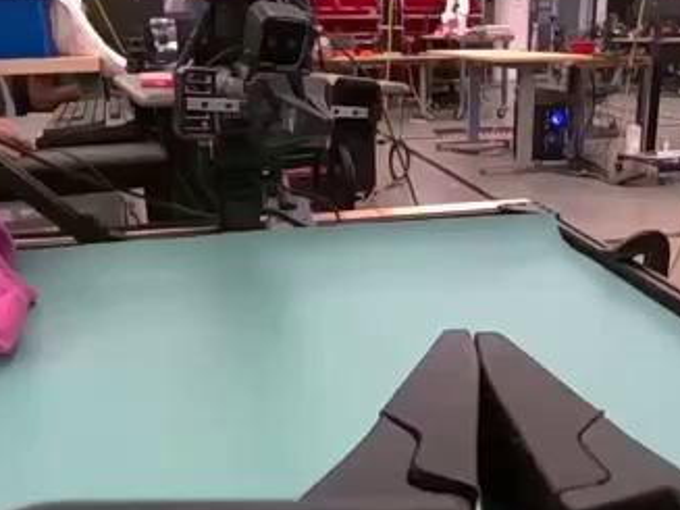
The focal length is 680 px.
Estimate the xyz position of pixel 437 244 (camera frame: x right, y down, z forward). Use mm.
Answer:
(114, -12, 771)

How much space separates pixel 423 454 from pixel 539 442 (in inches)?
0.48

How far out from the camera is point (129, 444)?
447 mm

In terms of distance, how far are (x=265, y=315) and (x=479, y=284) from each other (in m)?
0.21

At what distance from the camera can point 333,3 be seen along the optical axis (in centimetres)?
469.8

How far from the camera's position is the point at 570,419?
0.07 m

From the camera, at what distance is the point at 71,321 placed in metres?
0.62

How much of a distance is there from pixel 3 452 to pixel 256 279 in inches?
11.58

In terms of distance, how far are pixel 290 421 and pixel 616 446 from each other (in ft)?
1.34

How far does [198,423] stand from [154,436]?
2.8 cm

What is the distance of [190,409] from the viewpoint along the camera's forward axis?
481 millimetres

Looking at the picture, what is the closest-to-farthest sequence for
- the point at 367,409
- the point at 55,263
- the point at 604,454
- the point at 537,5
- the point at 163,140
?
the point at 604,454, the point at 367,409, the point at 55,263, the point at 163,140, the point at 537,5

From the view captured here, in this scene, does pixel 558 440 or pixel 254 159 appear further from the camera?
pixel 254 159

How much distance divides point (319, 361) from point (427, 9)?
15.288 feet

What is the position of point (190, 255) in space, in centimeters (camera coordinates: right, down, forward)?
(-16.2, 0.0, 75.8)

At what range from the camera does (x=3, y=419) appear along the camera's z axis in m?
0.48

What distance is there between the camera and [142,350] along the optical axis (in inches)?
22.06

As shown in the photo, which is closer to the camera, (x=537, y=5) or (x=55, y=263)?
(x=55, y=263)

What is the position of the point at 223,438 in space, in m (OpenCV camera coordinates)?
(-0.074, 0.119, 0.448)

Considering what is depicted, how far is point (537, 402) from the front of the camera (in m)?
0.08

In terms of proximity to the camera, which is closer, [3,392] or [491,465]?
[491,465]

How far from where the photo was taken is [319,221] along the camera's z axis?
2.829ft

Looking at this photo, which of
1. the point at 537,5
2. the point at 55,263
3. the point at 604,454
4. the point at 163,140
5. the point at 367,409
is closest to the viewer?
the point at 604,454
